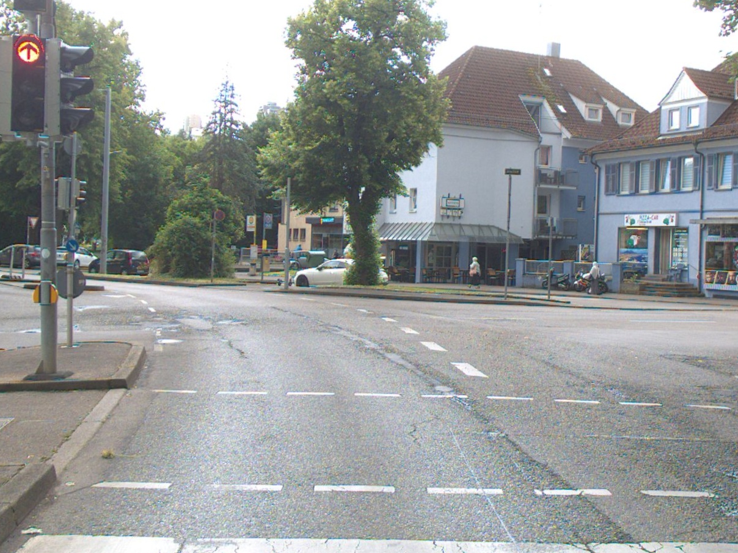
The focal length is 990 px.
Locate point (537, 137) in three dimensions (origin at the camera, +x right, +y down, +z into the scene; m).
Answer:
(9.89, -7.80, 57.37)

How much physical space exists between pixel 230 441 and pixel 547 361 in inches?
299

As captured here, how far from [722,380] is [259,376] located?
5991 mm

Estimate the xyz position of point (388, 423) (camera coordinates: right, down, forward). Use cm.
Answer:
(17, 121, 857)

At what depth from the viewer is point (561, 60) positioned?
2585 inches

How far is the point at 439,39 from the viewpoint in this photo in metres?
34.5

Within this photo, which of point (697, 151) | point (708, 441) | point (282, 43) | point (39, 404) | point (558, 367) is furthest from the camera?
point (697, 151)

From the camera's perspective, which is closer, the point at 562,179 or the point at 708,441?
the point at 708,441

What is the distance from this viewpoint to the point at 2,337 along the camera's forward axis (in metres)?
16.6

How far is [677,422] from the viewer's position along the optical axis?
30.1 ft

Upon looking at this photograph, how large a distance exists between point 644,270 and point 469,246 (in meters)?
10.9

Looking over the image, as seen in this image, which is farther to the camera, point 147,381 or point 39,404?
point 147,381

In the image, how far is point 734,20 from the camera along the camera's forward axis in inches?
644

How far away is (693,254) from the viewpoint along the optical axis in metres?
47.4

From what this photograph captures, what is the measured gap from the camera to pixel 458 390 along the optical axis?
1071cm

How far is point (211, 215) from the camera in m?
44.6

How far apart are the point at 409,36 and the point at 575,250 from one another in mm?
28004

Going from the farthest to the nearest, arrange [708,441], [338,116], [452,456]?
1. [338,116]
2. [708,441]
3. [452,456]

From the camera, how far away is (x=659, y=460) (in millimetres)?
7299

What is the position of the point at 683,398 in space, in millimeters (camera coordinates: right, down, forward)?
(3508, 1298, 10858)

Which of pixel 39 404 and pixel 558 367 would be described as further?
pixel 558 367

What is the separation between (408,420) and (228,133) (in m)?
73.6

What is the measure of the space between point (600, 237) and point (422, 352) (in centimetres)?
4111
